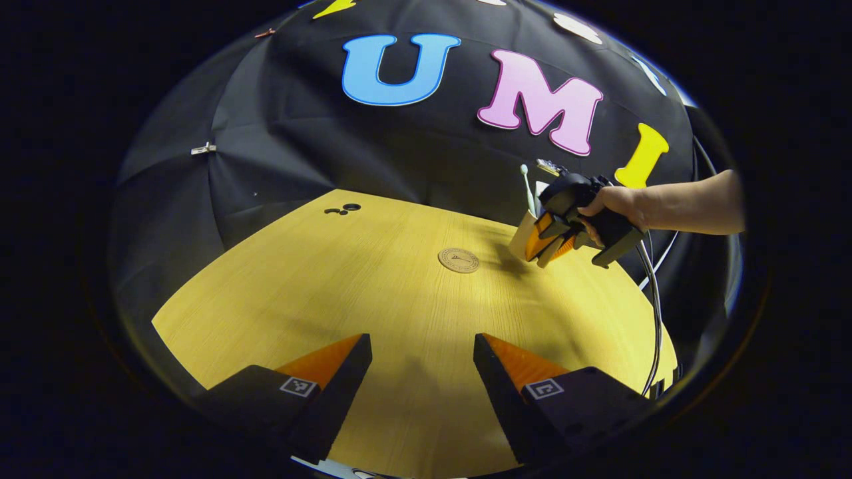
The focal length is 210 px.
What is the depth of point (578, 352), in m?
0.241
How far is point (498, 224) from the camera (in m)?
0.674
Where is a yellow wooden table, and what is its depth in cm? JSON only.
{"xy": [373, 299], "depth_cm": 31.0}
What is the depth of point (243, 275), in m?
0.272
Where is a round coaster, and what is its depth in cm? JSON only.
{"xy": [459, 260], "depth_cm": 45.0}
